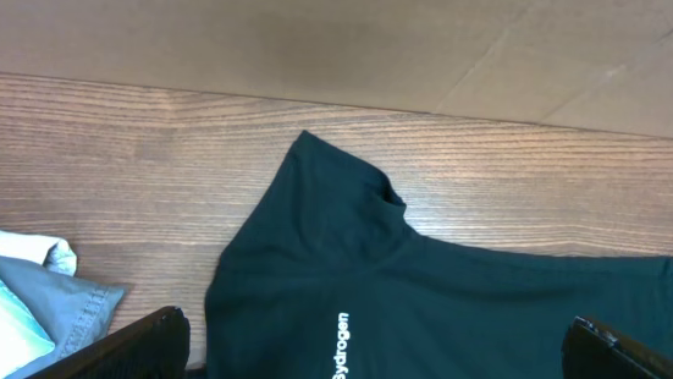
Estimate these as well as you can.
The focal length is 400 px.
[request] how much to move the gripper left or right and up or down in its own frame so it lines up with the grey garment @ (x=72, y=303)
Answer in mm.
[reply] 238 to the left; 141 down
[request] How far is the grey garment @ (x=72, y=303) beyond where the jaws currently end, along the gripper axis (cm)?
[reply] 16.3
